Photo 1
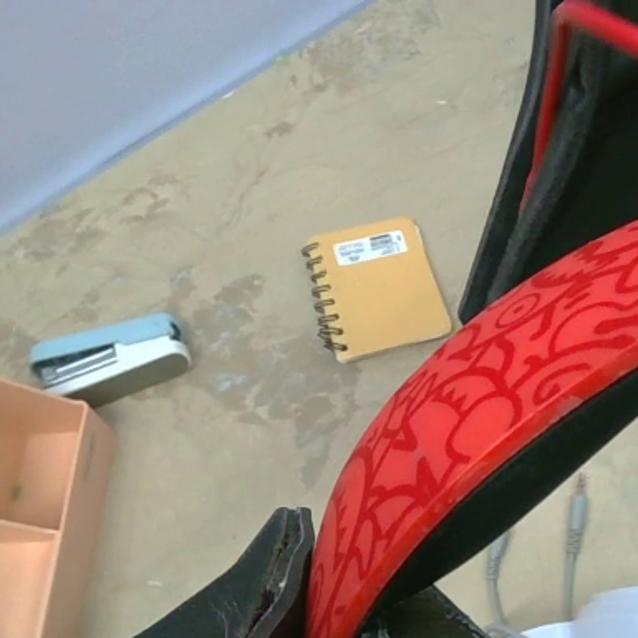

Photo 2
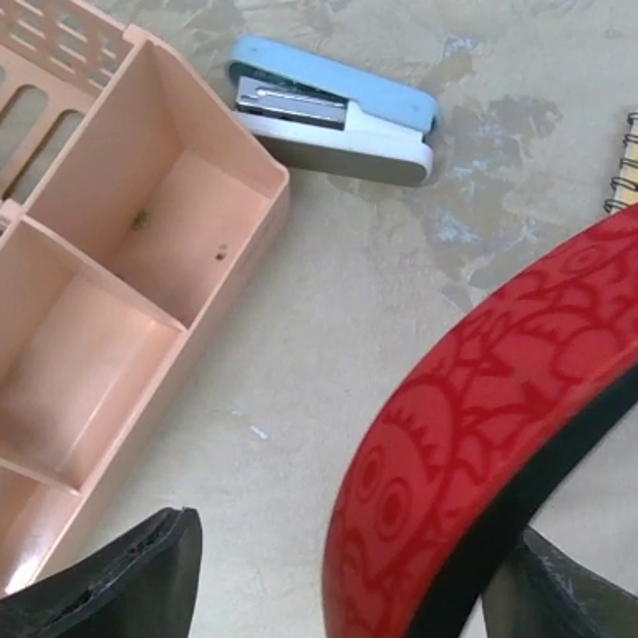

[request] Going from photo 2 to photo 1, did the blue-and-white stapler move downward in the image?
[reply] Yes
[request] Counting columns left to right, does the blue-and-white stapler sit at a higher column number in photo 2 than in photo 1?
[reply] Yes
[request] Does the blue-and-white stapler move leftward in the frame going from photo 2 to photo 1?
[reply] Yes
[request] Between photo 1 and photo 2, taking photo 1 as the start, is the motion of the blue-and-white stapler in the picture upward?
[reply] Yes
